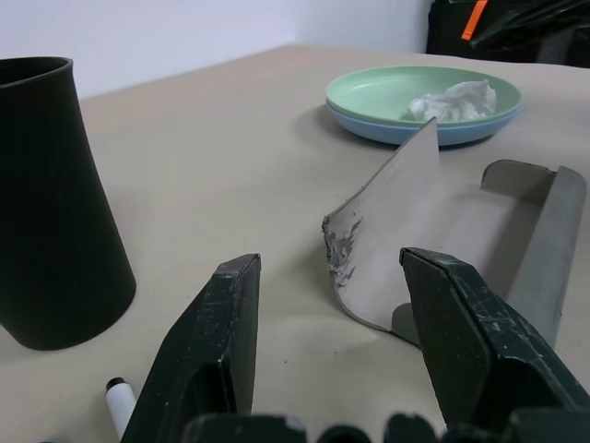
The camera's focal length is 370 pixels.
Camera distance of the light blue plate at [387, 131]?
Roughly 11.8 inches.

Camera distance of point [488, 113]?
Roughly 13.1 inches.

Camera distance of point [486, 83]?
Roughly 13.8 inches.

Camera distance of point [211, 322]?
Roughly 2.7 inches.

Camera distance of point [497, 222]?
Roughly 8.6 inches.

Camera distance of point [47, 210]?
Roughly 5.3 inches.

